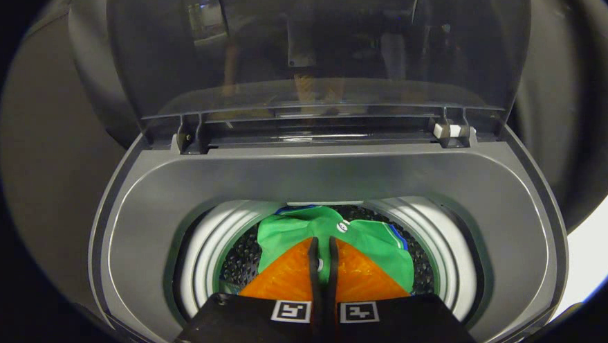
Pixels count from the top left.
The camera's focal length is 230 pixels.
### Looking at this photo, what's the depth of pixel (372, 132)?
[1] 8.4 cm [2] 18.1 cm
[2]

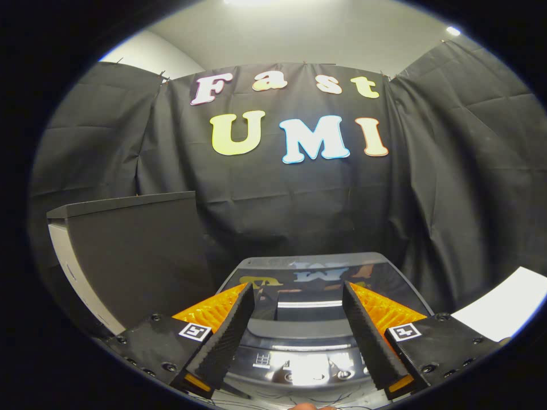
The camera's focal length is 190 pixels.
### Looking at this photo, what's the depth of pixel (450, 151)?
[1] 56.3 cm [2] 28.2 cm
[1]

